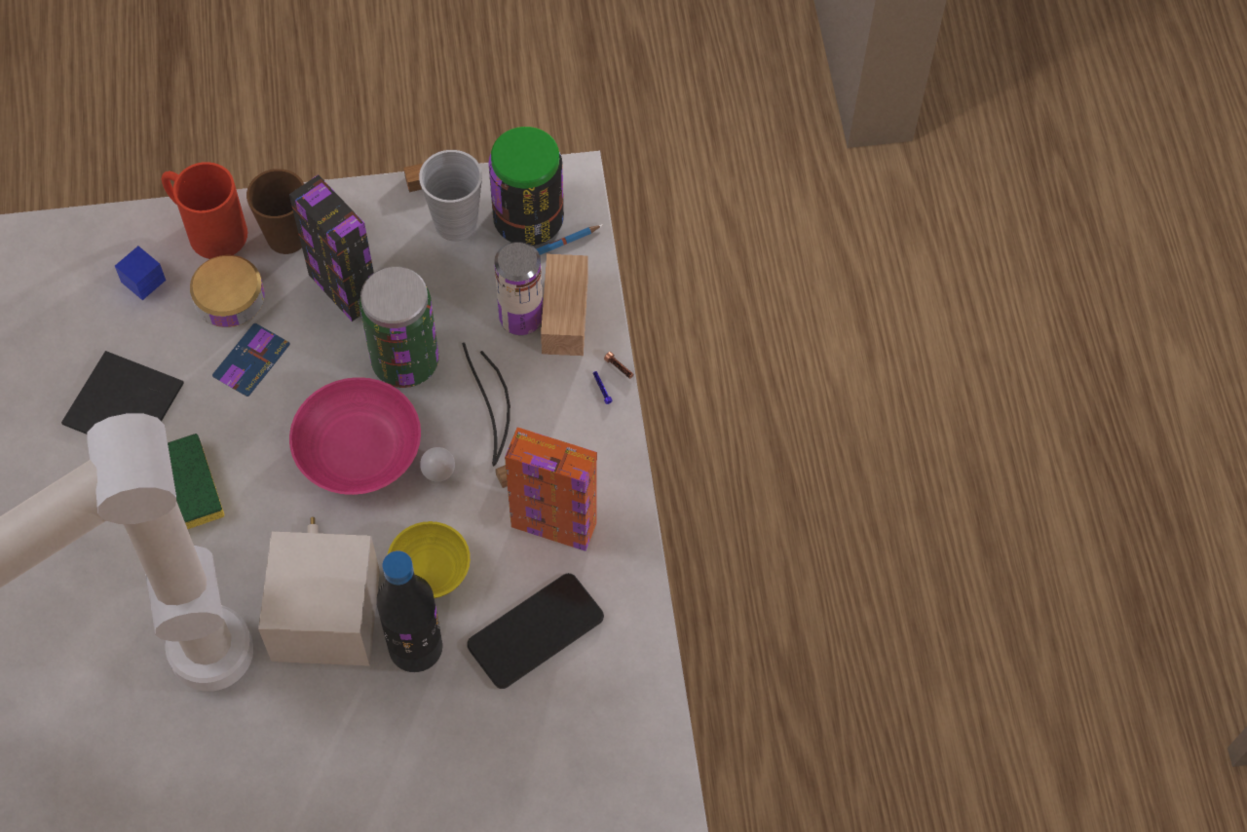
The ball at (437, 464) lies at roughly 230 centimetres from the camera.
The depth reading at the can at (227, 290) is 241 centimetres.
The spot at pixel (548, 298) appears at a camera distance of 239 centimetres.
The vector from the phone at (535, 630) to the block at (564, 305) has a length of 40 centimetres.
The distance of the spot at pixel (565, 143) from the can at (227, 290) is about 138 centimetres.
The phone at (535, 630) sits 224 centimetres from the camera.
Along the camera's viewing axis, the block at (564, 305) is 239 centimetres out.
